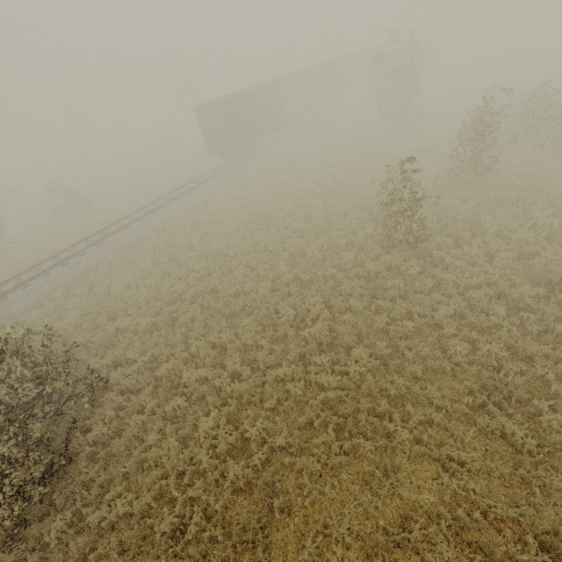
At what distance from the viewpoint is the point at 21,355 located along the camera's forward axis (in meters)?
7.30

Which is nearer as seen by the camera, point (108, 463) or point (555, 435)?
point (555, 435)

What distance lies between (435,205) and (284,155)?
1460 cm

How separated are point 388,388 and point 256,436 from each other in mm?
3562

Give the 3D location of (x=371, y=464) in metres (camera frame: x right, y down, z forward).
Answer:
(1.97, 4.01, 6.16)

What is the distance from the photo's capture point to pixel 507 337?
743 cm

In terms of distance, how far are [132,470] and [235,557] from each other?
126 inches

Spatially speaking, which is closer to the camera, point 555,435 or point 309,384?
point 555,435

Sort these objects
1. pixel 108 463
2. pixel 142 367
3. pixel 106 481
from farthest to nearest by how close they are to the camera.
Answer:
pixel 142 367 > pixel 108 463 > pixel 106 481

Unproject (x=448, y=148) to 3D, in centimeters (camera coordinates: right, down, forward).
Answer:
(1059, -836, 1778)

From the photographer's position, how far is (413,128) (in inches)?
936

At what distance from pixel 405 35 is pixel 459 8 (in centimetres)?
1517

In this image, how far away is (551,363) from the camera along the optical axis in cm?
667

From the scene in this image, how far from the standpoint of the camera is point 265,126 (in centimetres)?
2542

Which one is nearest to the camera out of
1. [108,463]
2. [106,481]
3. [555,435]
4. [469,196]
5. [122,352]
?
[555,435]

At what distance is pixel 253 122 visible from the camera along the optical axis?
2412cm

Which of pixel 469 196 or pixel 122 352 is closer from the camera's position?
pixel 122 352

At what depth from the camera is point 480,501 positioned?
17.0 feet

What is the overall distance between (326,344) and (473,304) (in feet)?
15.9

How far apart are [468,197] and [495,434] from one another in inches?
432

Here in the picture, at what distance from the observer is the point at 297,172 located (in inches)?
834

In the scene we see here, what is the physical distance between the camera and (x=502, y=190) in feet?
40.4
